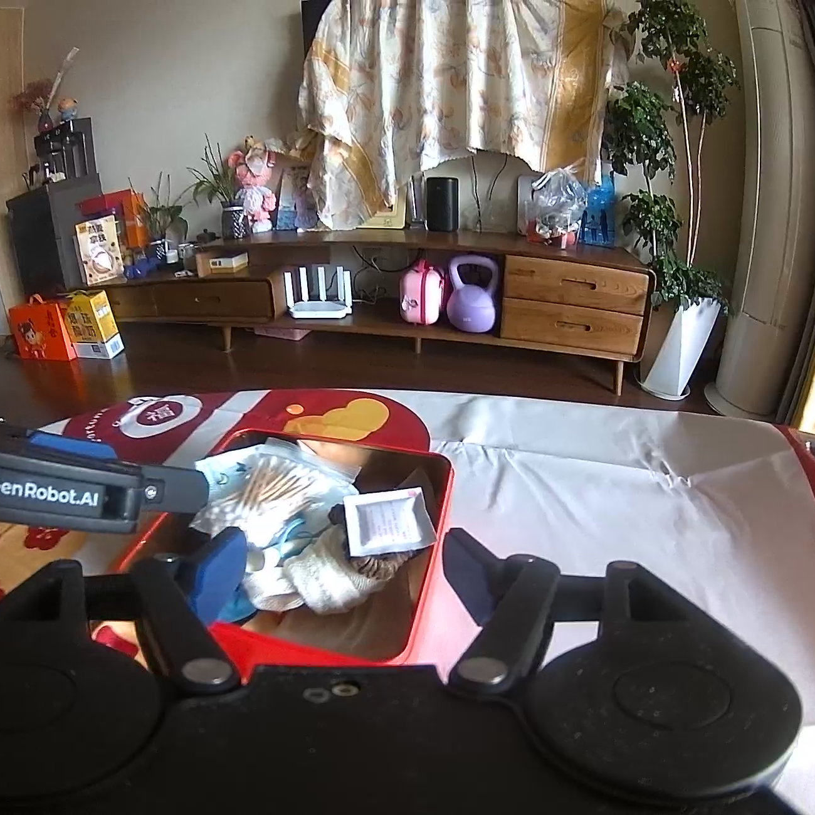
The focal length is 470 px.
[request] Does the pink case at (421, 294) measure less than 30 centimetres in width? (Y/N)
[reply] Y
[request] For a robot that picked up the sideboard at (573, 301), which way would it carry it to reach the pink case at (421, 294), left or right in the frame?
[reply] left
